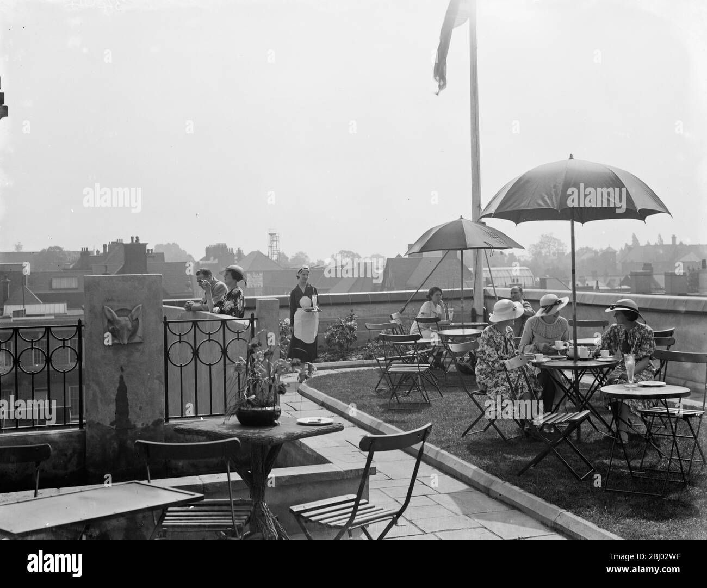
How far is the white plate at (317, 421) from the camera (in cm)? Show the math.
Opposite edges: (296, 421), (334, 421)
Actual span: about 25.3 cm
Span in the image = 334 - 296 = 38 px
Focal length: about 730 px
Depth = focal length * actual span / span in the image = 730 * 25.3 / 38 = 486.0 cm
